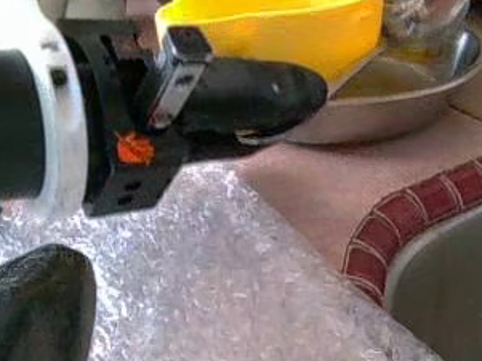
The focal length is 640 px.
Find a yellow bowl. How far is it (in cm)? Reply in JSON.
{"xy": [311, 15], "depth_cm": 27.2}
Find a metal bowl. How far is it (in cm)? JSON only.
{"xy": [399, 108], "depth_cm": 29.2}
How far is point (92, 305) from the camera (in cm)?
10.0
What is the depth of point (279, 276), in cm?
20.3
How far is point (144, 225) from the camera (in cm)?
24.2
